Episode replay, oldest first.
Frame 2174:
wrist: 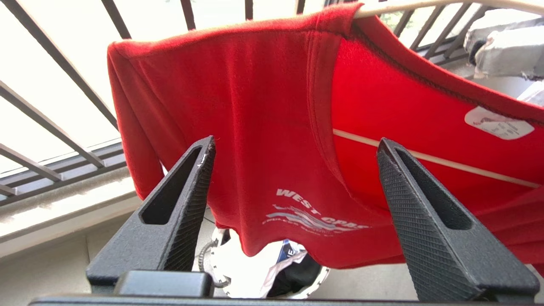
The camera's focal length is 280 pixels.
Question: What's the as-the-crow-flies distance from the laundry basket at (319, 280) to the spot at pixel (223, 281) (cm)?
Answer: 27.3 cm

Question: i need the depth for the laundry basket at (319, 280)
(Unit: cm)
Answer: 77.9 cm

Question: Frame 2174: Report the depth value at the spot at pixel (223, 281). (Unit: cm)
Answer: 78.8 cm

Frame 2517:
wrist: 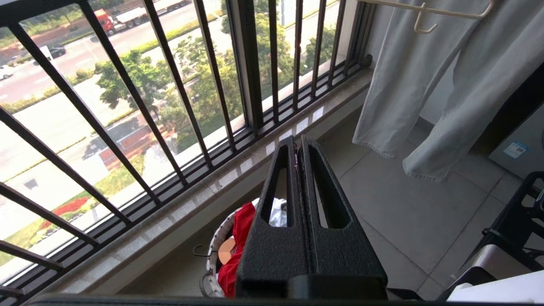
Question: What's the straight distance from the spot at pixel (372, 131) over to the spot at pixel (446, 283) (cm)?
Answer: 80.9 cm

